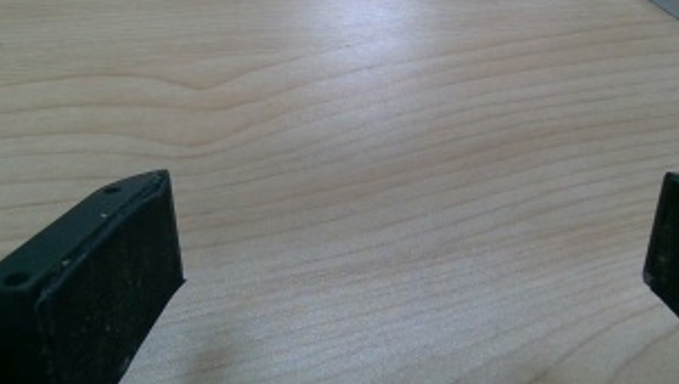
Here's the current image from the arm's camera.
**Question:** Is pixel <101, 284> nearer than 3.6 in to the camera or not? True or false?
**Answer:** True

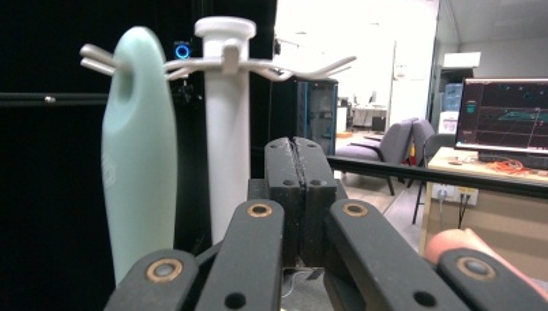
**Question:** Is pixel <458, 21> nearer than 300 in to the camera or not? True or false?
**Answer:** True

